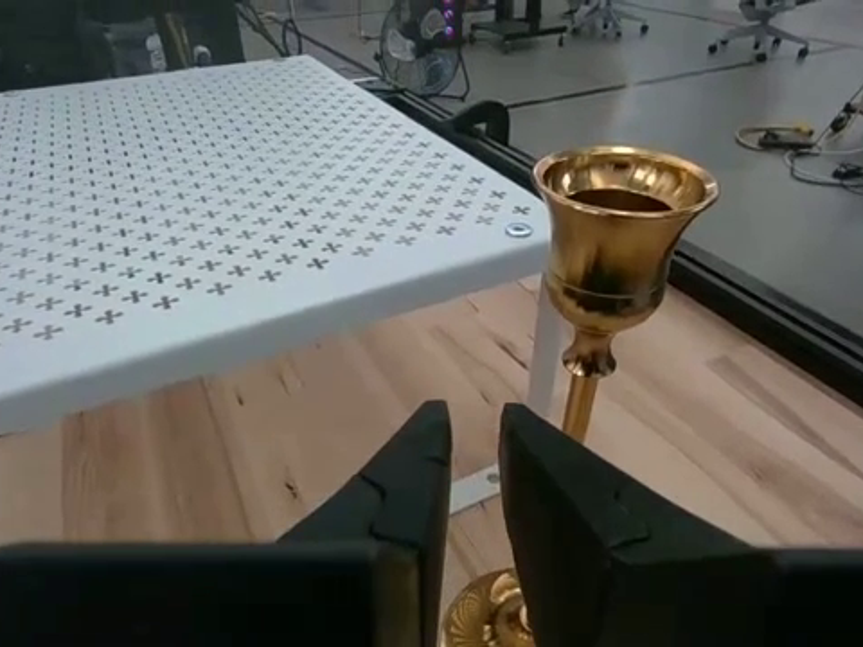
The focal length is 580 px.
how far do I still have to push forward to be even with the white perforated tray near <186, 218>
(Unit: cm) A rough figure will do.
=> 12 centimeters
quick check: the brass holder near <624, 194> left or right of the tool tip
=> right
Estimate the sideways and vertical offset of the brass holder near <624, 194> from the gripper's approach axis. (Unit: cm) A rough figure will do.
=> right: 3 centimeters, up: 4 centimeters
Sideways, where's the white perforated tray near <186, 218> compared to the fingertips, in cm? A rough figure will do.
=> left: 10 centimeters
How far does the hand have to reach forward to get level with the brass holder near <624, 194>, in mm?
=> 17 millimeters
